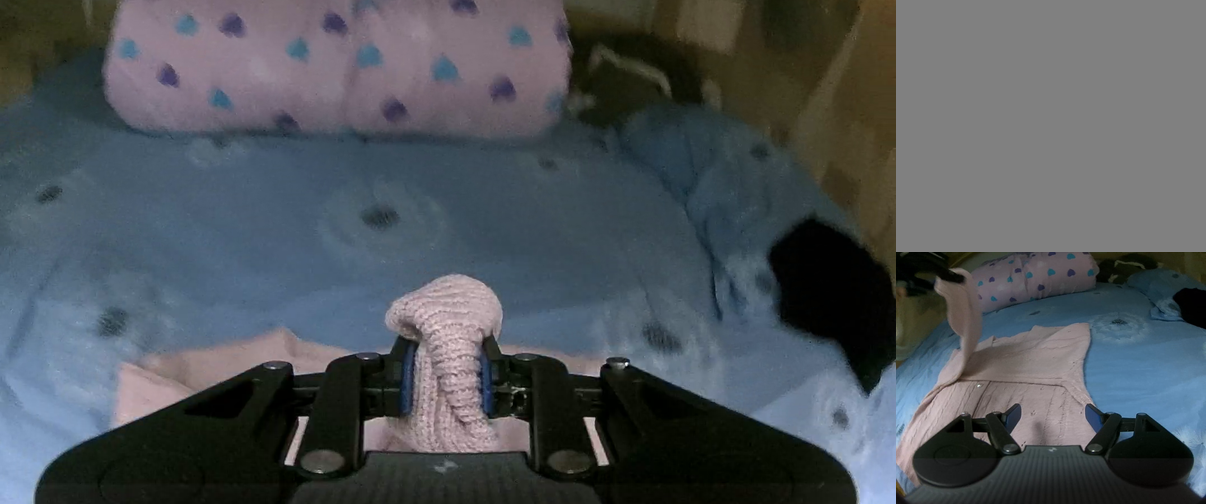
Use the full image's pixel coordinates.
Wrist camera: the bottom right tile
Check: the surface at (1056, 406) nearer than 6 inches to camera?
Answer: No
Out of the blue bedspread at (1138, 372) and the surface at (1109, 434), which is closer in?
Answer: The surface at (1109, 434)
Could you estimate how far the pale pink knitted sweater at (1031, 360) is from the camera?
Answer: 11.5 inches
